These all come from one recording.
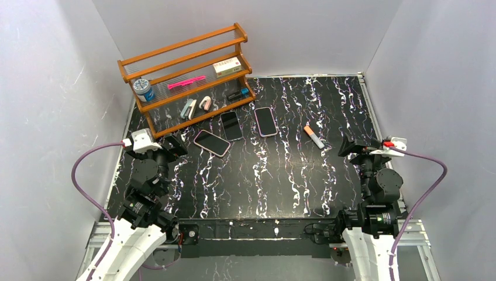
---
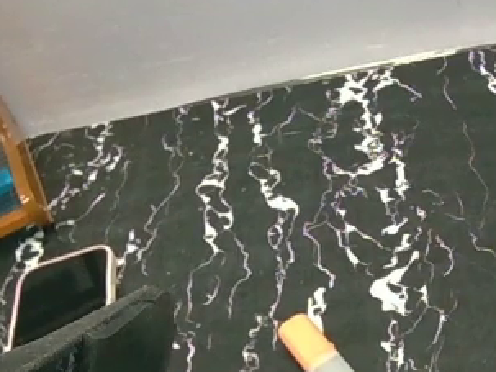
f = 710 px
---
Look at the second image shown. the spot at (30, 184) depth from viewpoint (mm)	659
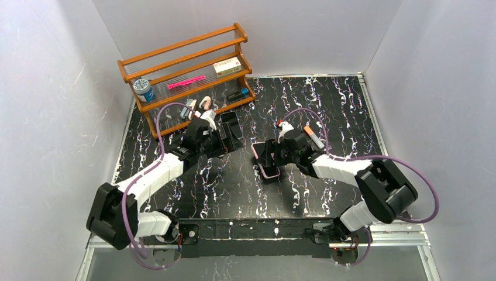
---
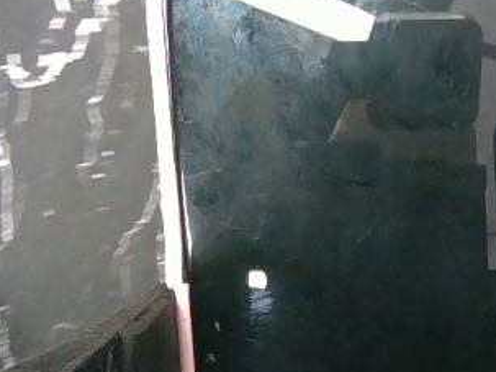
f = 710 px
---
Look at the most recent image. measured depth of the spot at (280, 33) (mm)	135
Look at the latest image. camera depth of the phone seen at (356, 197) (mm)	134
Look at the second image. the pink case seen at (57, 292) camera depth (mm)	583
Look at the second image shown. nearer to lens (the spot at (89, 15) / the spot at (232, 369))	spot at (232, 369)
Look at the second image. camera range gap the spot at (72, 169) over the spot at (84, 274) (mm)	135
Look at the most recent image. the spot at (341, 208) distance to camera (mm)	135
